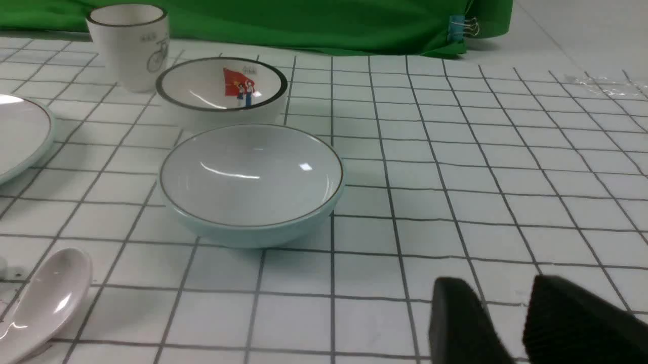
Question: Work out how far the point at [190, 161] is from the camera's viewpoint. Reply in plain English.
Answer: Close to 14.5 inches.

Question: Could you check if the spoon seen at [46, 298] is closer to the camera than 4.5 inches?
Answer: no

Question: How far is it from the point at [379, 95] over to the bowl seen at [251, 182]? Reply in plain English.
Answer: That's roughly 8.7 inches.

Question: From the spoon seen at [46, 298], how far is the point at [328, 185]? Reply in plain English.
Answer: Close to 7.5 inches.

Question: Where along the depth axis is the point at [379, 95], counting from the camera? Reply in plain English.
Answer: 21.1 inches from the camera.

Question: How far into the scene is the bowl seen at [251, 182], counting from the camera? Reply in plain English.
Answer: That's 15.1 inches.

